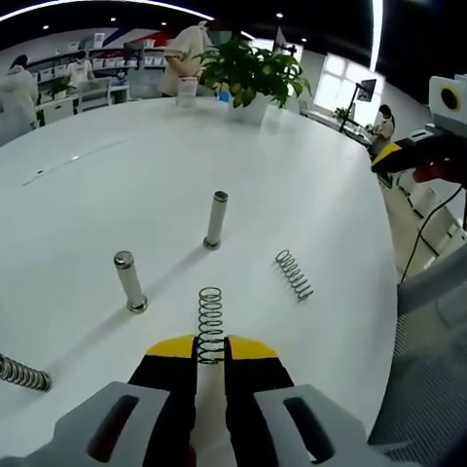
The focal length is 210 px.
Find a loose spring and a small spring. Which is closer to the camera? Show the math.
Loose spring: at (294, 273), depth ≈ 18.7 cm
Small spring: at (211, 317), depth ≈ 15.0 cm
Compare the depths: 15.0 < 18.7
Closer: small spring
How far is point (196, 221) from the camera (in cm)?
22.5
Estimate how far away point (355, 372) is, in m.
0.121
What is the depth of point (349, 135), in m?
2.133
